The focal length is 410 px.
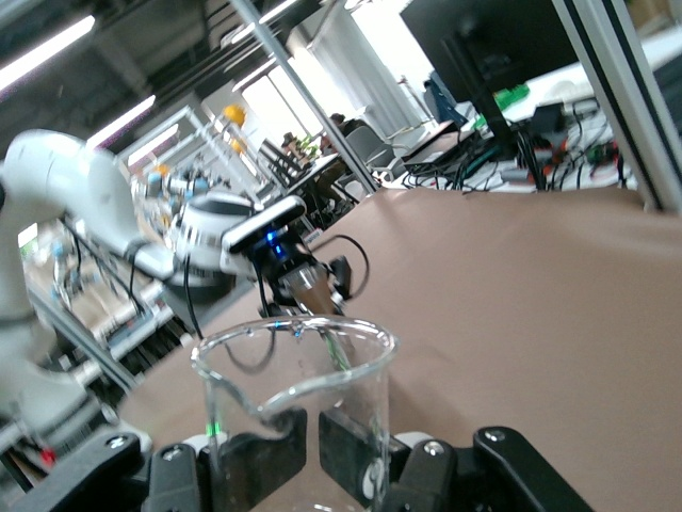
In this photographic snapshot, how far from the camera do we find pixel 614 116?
0.47m

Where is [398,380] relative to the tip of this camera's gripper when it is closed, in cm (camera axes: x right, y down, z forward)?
(8.7, 11.1, 40.9)

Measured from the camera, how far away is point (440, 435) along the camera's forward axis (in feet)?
1.47

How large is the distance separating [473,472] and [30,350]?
2.981 feet

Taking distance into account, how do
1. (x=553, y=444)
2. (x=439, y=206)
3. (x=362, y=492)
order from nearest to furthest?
(x=362, y=492)
(x=553, y=444)
(x=439, y=206)

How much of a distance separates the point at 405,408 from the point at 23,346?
704 millimetres

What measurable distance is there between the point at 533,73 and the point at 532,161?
26.6cm

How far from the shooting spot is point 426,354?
0.58 metres

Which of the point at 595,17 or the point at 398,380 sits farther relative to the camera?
the point at 398,380

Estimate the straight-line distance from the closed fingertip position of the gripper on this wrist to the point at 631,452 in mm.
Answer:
299

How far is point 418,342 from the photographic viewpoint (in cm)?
61.8

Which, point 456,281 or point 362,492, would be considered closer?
point 362,492

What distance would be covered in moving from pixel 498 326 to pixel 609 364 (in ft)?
0.50

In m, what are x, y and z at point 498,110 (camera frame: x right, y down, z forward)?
(0.376, -0.358, 0.997)

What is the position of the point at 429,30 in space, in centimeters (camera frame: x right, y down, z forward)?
(22.9, -60.0, 108.2)

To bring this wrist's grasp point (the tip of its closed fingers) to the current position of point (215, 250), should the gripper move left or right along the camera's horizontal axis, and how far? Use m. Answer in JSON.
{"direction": "left", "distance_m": 0.144}

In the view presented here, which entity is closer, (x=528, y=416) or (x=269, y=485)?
(x=269, y=485)

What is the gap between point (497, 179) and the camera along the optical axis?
961 mm

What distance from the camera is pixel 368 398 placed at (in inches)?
4.13

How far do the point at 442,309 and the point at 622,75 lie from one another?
0.38 meters

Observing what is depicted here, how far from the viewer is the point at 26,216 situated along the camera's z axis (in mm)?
606

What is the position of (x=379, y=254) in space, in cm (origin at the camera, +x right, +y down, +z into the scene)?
(9.0, -0.8, 102.2)

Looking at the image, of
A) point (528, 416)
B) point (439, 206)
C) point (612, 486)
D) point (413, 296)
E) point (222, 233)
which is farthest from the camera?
point (439, 206)

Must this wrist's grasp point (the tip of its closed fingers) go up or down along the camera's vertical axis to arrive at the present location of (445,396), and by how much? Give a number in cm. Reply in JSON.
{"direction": "down", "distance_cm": 10.6}

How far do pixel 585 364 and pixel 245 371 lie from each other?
0.40 metres

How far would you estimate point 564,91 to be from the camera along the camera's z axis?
45.53 inches

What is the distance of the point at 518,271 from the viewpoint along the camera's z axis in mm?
608
